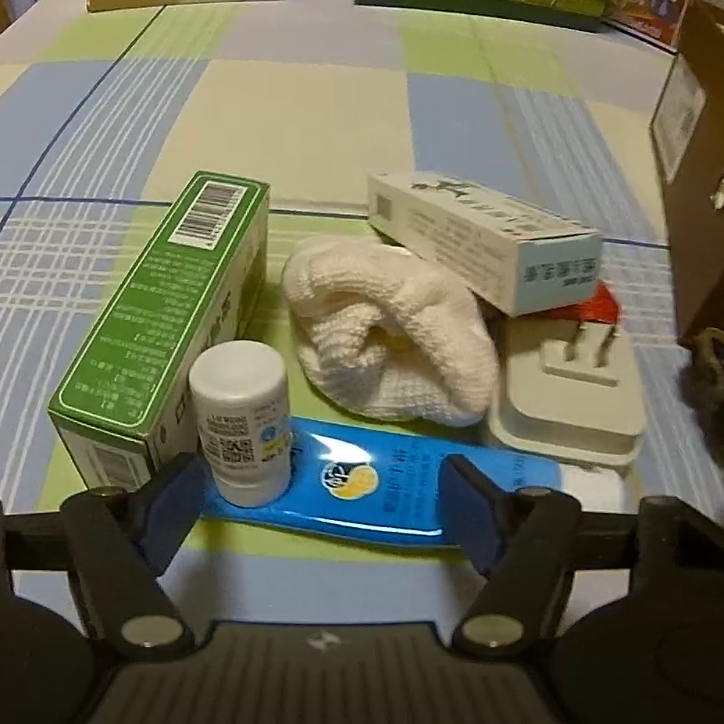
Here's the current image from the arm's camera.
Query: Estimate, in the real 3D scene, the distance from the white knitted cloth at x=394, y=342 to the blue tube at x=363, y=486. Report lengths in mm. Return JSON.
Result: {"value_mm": 49}
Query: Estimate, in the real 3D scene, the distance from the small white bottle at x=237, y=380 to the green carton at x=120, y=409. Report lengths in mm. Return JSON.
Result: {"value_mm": 33}
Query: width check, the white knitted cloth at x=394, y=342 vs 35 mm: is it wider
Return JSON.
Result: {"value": true}
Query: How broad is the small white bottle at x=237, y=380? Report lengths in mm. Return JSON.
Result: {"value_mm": 26}
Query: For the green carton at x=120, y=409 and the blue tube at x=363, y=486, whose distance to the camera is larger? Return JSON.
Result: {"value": "blue tube"}
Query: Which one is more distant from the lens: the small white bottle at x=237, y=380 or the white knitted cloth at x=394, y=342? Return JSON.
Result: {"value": "white knitted cloth"}
